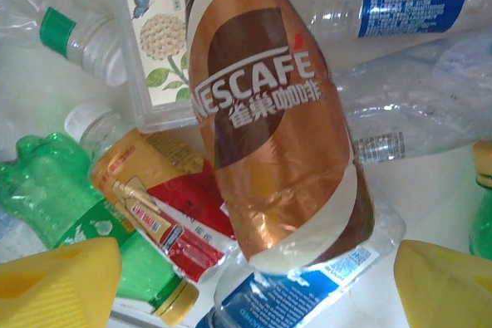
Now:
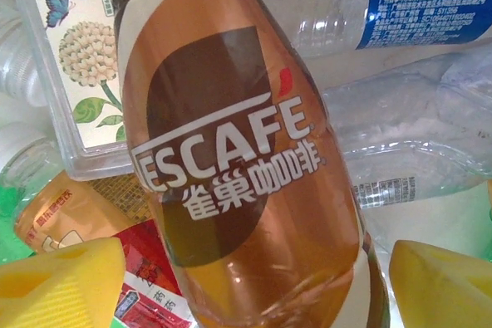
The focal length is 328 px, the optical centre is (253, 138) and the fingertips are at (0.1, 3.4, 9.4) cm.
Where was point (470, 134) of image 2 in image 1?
[445, 96]
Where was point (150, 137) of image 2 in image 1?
[209, 75]
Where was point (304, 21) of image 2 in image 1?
[316, 13]
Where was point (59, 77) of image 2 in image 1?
[138, 54]
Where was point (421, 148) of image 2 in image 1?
[407, 108]
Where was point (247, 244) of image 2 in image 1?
[270, 141]
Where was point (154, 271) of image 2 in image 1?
[197, 210]
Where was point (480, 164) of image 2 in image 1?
[455, 122]
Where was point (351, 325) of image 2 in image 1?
[339, 206]
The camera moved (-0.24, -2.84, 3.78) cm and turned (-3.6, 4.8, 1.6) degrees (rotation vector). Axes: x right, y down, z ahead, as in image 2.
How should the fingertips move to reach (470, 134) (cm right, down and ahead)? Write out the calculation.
Match in image 1: (445, 96)
Lens distortion: small
With the camera's turn undone = (445, 96) rotated by (3.6, -4.8, -1.6) degrees = (410, 72)
Parallax in y = 72 − 134 = -62 px
Pixels from centre = 72 − 138 = -66 px
Depth = (focal length × move down − pixels from centre × move ahead) ÷ parallax = (328 × (-2.84) − (-66) × 3.78) ÷ (-62) = (-931.52 − (-249.48)) ÷ (-62) = -682.04 ÷ (-62) = 11.0 cm
Right of the camera = (x − centre x) × depth ÷ focal length = (470 − 253) × 11.0 ÷ 328 = 7.3 cm
Down from the camera = (y − centre y) × depth ÷ focal length = (134 − 138) × 11.0 ÷ 328 = -0.1 cm
From the fingertips = (right, down, depth) − fingertips = (7.3, -0.1, 11.0) − (0.1, 3.4, 9.4) = (7.2, -3.5, 1.6) cm
Between the fingers? no
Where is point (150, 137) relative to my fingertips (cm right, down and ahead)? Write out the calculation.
Match in image 1: (209, 75)
Lens distortion: small
With the camera's turn undone = (209, 75) rotated by (3.6, -4.8, -1.6) degrees = (178, 54)
Parallax in y = 54 − 137 = -83 px
Pixels from centre = 54 − 138 = -84 px
Depth = (focal length × move down − pixels from centre × move ahead) ÷ parallax = (328 × (-2.84) − (-84) × 3.78) ÷ (-83) = (-931.52 − (-317.52)) ÷ (-83) = -614 ÷ (-83) = 7.4 cm
Right of the camera = (x − centre x) × depth ÷ focal length = (150 − 253) × 7.4 ÷ 328 = -2.3 cm
Down from the camera = (y − centre y) × depth ÷ focal length = (137 − 138) × 7.4 ÷ 328 = 0.0 cm
From the fingertips = (right, down, depth) − fingertips = (-2.3, 0.0, 7.4) − (0.1, 3.4, 9.4) = (-2.4, -3.4, -2.0) cm
Between the fingers? no
